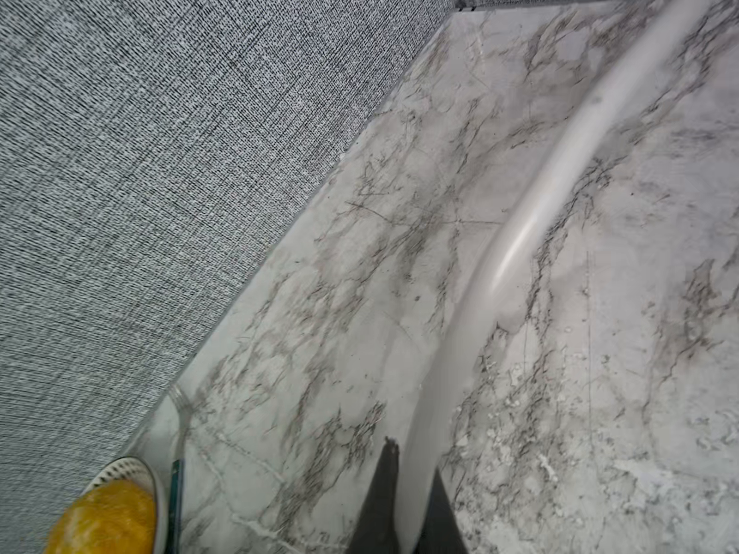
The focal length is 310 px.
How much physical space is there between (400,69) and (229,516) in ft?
2.160

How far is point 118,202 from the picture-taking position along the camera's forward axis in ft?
1.374

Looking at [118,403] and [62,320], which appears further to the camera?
[118,403]

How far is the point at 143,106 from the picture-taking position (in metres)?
0.397

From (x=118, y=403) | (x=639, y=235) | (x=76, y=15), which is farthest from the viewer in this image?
(x=118, y=403)

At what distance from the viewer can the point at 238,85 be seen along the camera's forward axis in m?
0.441

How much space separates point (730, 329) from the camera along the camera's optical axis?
0.199 metres

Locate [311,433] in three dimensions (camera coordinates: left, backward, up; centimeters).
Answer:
(6.1, -33.8, -15.8)

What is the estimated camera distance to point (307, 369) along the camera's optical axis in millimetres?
376

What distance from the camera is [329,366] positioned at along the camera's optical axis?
14.27 inches

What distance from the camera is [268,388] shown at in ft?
1.295

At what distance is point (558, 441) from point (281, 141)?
1.643ft

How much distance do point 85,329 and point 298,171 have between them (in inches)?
14.00

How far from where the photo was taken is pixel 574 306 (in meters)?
0.257

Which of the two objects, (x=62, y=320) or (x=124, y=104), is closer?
(x=124, y=104)

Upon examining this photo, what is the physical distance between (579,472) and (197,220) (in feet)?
1.715

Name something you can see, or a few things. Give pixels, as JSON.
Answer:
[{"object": "cord", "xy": [522, 229]}]

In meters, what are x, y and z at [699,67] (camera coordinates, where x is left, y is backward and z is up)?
(-0.335, -0.286, 0.200)
